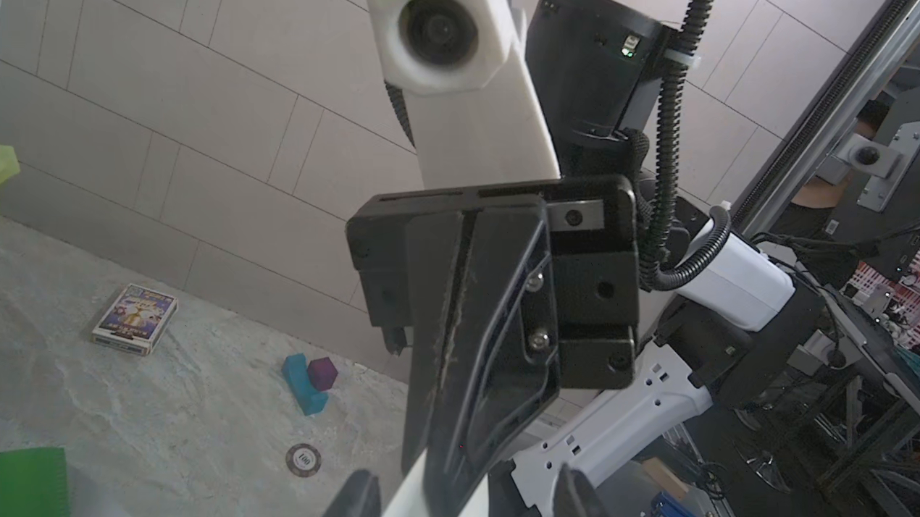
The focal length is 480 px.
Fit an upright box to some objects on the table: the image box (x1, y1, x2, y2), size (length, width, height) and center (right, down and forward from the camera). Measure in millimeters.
- teal block: [283, 353, 328, 416], [76, 20, 18], [-201, 148, 645] mm

